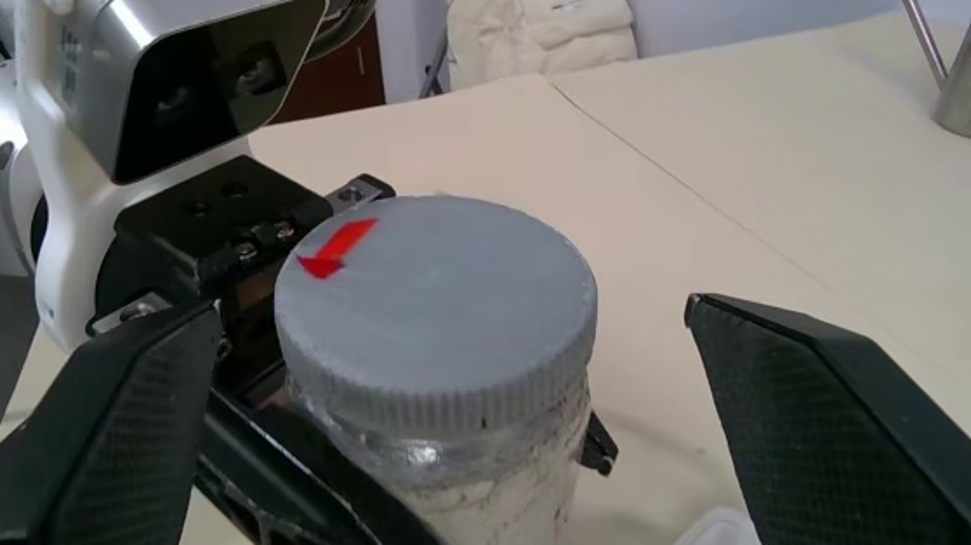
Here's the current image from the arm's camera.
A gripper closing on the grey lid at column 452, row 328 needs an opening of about 5cm.
